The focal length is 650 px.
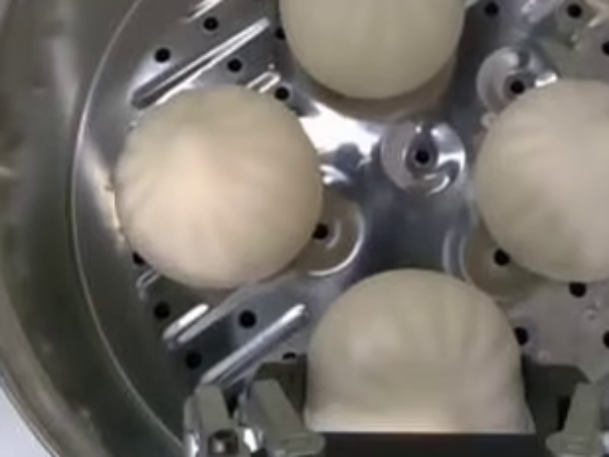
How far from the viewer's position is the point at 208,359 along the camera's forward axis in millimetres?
254

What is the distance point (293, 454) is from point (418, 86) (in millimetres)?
162

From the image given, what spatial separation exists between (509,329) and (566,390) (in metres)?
0.044

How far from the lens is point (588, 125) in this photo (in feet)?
0.676

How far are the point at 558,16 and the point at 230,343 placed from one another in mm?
191

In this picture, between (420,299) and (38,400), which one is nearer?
(38,400)

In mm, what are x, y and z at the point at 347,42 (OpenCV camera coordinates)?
(16, -68, 238)

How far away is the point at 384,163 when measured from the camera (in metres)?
0.261

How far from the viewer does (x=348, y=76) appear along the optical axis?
0.247 m

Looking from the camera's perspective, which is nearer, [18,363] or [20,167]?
[18,363]

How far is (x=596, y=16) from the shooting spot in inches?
10.29

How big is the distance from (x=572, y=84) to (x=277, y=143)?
4.25 inches

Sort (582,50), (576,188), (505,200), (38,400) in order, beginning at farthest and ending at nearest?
(582,50)
(505,200)
(576,188)
(38,400)

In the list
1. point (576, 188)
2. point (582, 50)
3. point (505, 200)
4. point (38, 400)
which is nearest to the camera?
point (38, 400)

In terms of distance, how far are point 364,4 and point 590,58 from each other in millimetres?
102

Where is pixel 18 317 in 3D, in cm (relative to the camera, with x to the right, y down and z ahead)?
(-8.1, 2.6, 19.8)

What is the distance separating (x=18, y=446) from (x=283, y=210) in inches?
10.61

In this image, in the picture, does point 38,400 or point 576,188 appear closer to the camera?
point 38,400

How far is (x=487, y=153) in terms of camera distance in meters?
0.233

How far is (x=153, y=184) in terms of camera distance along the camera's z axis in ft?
0.751

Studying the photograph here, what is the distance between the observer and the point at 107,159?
27.3cm

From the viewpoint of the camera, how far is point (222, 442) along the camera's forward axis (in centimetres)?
15.2

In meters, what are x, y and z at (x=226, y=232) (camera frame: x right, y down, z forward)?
(-0.026, 0.001, 0.226)
